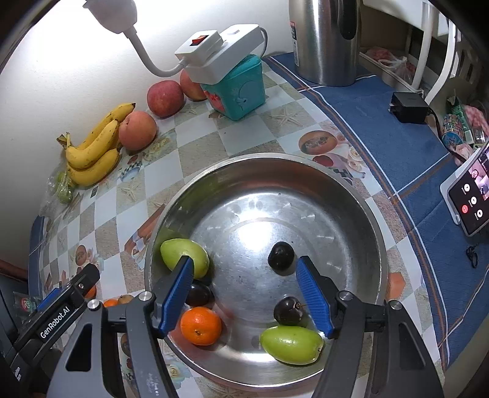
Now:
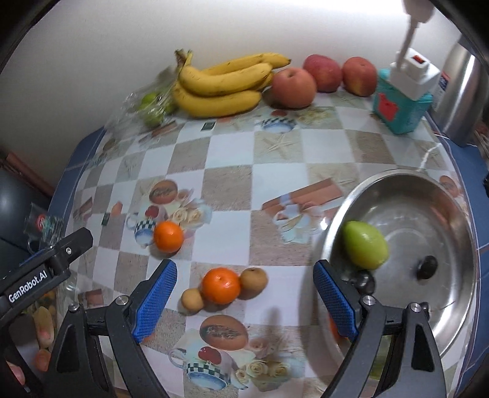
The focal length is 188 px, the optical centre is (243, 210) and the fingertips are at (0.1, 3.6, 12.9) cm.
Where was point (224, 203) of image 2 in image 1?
[107, 252]
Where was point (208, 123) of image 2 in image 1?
[94, 189]
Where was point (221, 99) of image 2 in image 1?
[94, 167]
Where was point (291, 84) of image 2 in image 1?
[127, 133]
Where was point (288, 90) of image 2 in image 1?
[127, 138]
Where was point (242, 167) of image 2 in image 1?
[111, 221]
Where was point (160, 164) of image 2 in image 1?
[75, 234]
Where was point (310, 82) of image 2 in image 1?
[142, 121]
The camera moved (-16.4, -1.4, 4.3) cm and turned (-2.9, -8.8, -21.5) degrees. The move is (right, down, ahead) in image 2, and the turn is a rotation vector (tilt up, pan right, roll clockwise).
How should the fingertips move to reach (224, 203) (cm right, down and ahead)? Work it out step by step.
Same point in image 1: (107, 252)
Lens distortion: too large to triangulate
Depth by eye ≈ 22.6 cm
Right of the camera = (x − centre x) × depth ÷ focal length = (224 − 243) × 22.6 ÷ 188 = -2.3 cm
Down from the camera = (y − centre y) × depth ÷ focal length = (203 − 210) × 22.6 ÷ 188 = -0.8 cm
Offset = (right, down, depth) − fingertips = (-2.3, -0.8, 22.6) − (0.1, 3.6, 12.9) = (-2.4, -4.4, 9.7) cm
Between the fingers? no
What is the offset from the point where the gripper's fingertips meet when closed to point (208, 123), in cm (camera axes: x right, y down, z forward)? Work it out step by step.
Same point in image 1: (94, 189)
Lens distortion: too large to triangulate
Depth by eye ≈ 29.6 cm
Right of the camera ≈ -6.0 cm
Down from the camera ≈ -15.0 cm
Offset = (right, down, depth) − fingertips = (-6.0, -15.0, 29.6) − (0.1, 3.6, 12.9) = (-6.1, -18.6, 16.7) cm
Between the fingers? no
